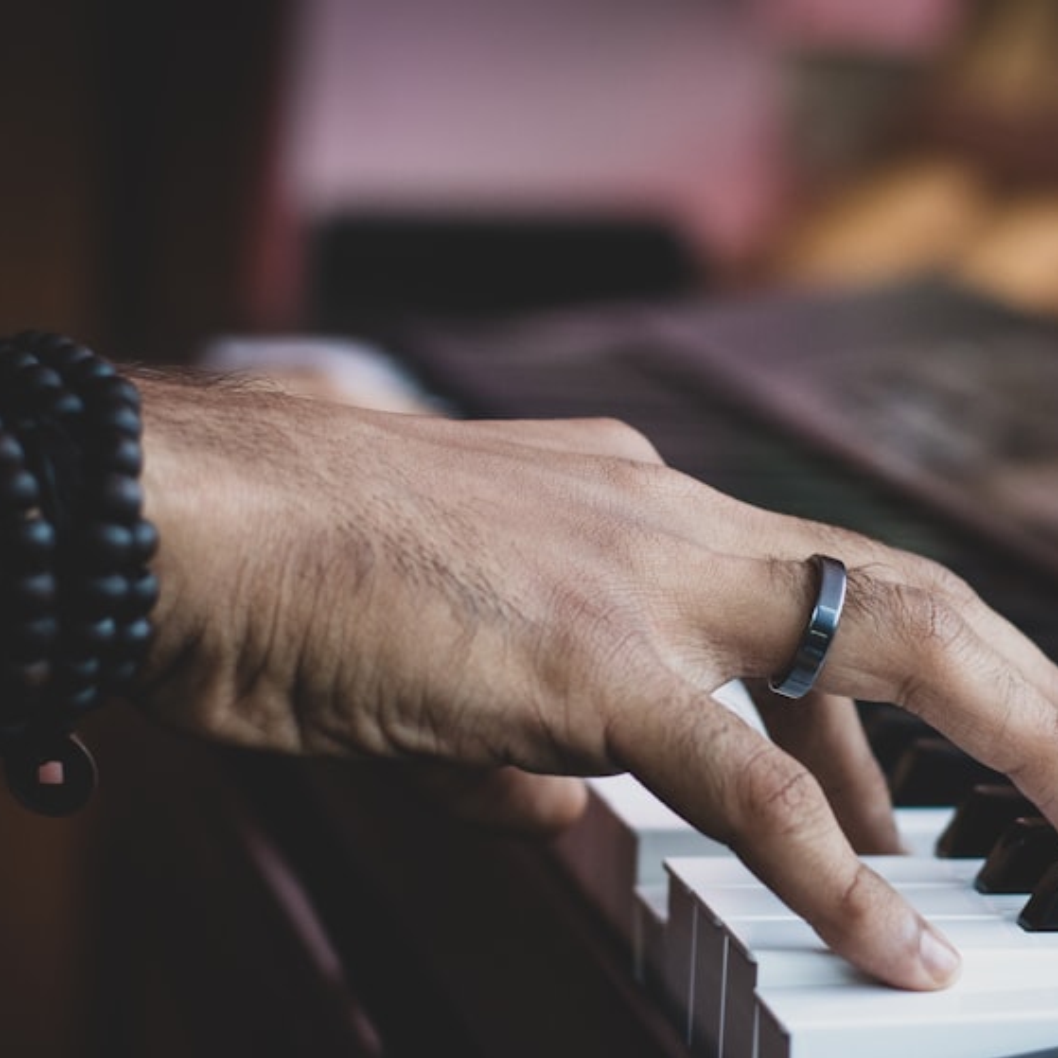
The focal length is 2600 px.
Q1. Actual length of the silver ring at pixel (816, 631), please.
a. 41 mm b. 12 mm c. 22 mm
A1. c.

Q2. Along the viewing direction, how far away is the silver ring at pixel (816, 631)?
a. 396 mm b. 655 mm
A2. a.

